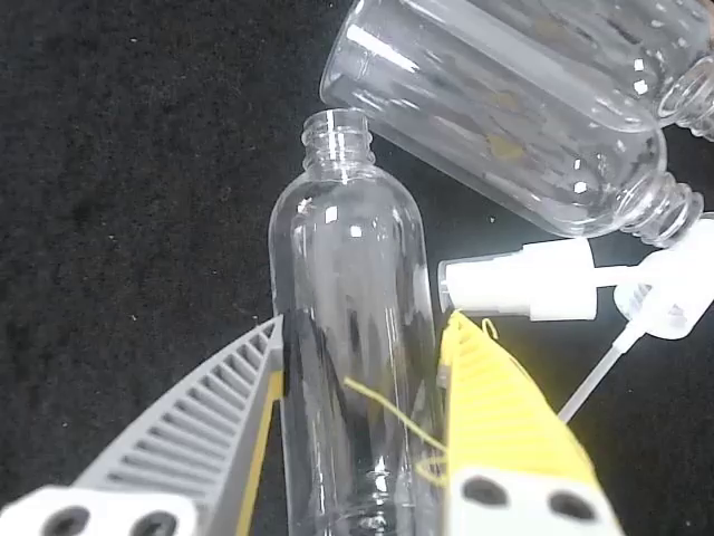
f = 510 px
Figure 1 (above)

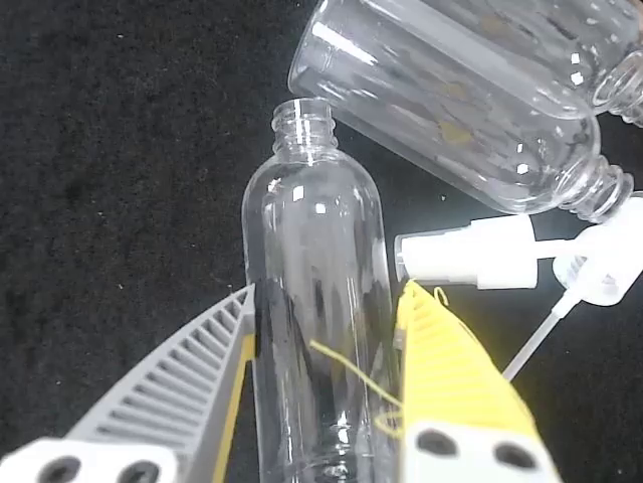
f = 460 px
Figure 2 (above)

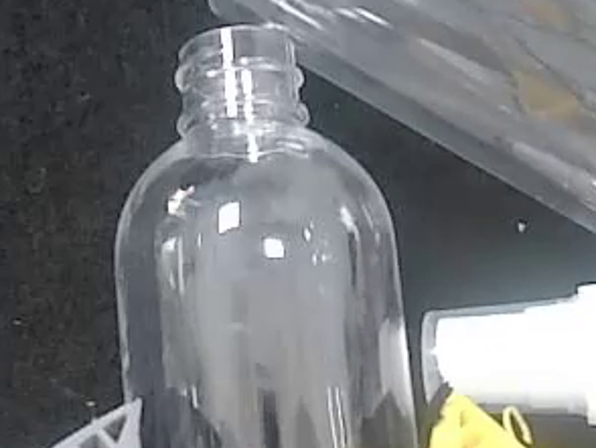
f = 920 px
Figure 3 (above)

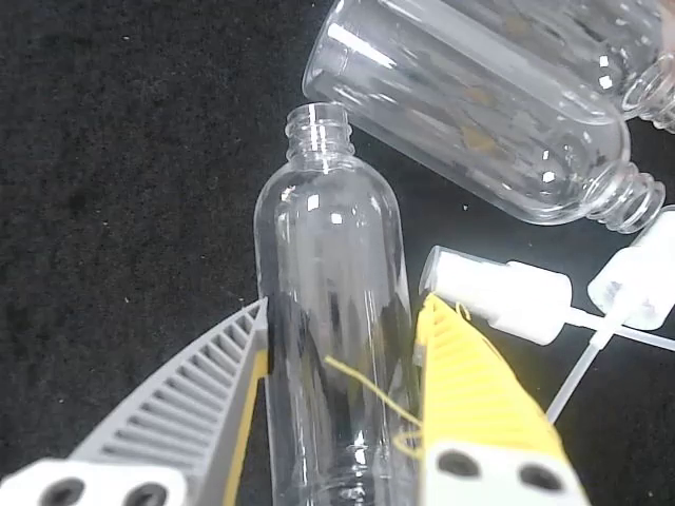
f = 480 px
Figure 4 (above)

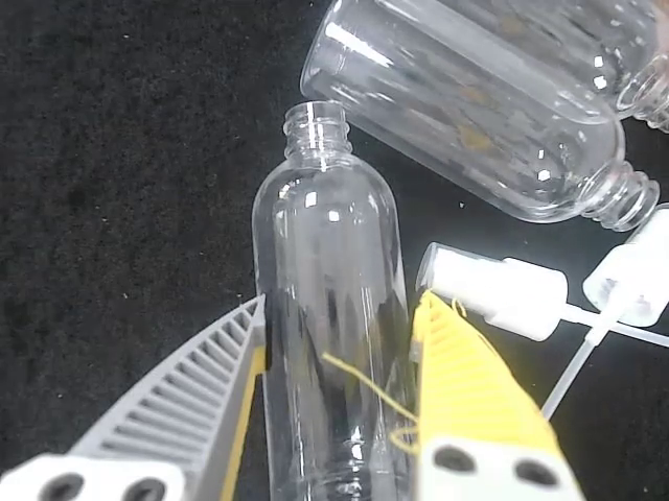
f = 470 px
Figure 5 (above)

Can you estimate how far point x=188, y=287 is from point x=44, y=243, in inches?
They're about 2.0 inches apart.
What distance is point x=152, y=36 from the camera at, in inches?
Estimated at 6.9 inches.
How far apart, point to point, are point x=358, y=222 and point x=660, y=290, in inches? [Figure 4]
~3.9 inches
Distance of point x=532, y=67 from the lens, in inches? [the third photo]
Roughly 5.8 inches from the viewpoint.
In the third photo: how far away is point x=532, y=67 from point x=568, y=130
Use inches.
Just about 0.5 inches.
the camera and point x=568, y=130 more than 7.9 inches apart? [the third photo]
No.
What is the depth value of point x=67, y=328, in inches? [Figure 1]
I'd estimate 6.0 inches.
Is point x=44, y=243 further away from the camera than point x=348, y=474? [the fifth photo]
Yes.
